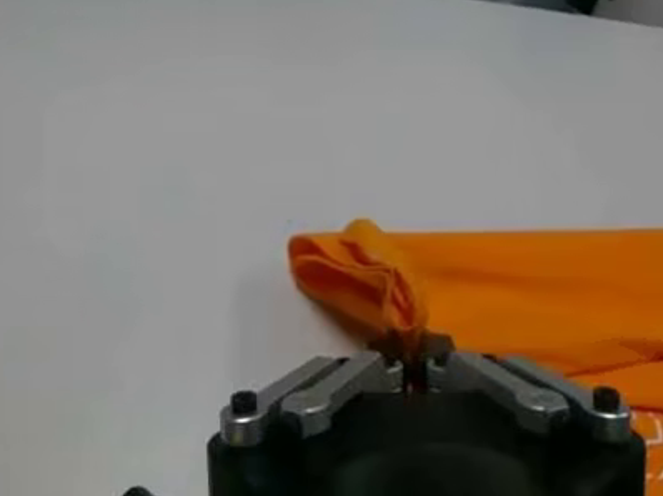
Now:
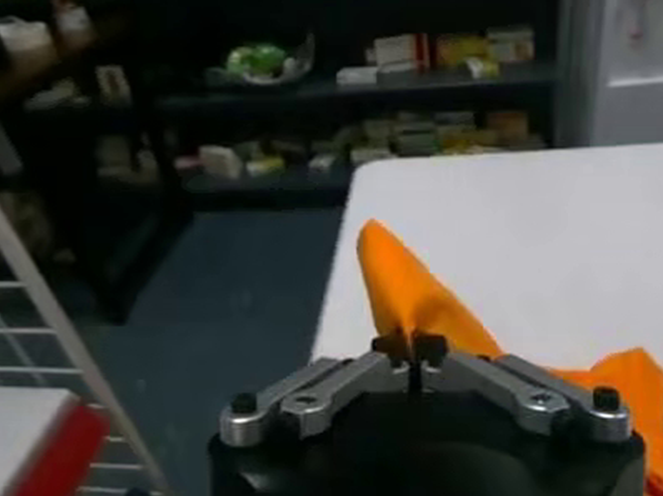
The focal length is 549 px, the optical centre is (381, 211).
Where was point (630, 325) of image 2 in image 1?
[194, 90]
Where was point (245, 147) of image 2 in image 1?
out of view
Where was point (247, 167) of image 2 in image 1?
out of view
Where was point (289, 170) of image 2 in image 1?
hidden
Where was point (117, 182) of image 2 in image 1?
out of view
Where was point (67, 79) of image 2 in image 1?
out of view
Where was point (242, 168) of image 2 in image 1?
out of view
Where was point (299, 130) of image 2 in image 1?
out of view
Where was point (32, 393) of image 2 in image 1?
out of view
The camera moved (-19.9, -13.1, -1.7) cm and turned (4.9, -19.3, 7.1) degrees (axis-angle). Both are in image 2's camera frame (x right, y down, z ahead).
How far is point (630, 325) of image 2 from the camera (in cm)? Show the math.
In image 1: (194, 90)
Lens distortion: small
With the camera's turn undone = (194, 90) rotated by (-4.9, 19.3, -7.1) degrees = (377, 155)
Disparity in x = 377 - 630 = -253 px
Pixels from centre = 377 - 381 = -4 px
Depth = (focal length × move right - pixels from centre × move ahead) / disparity = (549 × (-19.9) - (-4) × (-1.7)) / (-253) = (-10925.1 - 6.8) / (-253) = -10931.9 / (-253) = 43.2 cm
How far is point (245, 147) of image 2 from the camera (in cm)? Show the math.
In image 1: out of view, so can't triangulate
Estimated depth ≈ 205.2 cm
